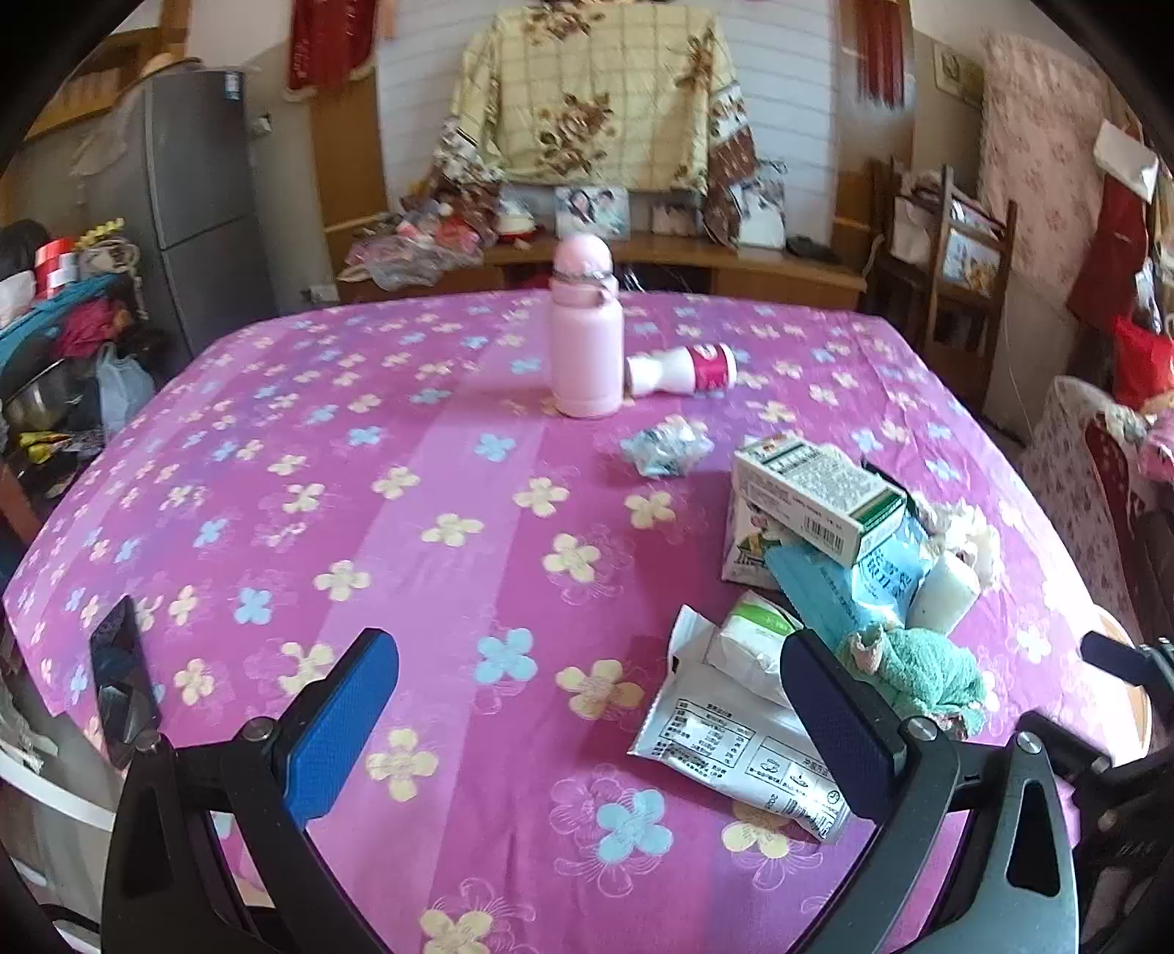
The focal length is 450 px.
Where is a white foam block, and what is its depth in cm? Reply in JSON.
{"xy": [943, 594], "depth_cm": 19.3}
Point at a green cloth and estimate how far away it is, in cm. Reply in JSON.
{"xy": [921, 669], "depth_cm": 15.7}
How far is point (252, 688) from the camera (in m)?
0.213
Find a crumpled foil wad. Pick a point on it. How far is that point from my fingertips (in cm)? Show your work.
Where the fingertips would meet: at (585, 621), depth ≈ 13.1 cm
Crumpled foil wad: at (663, 443), depth ≈ 34.0 cm
Ahead = object depth - fingertip depth = 34.0 - 13.1 = 20.9 cm
Right of the fingertips ≈ 6.0 cm
Down from the fingertips ≈ -8.1 cm
Distance = √(ahead² + right² + down²) = √(20.9² + 6.0² + (-8.1)²) = 23.2 cm
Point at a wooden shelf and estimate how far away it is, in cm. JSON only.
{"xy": [783, 279], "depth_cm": 124.9}
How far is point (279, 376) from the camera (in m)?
0.558
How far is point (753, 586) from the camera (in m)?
0.274
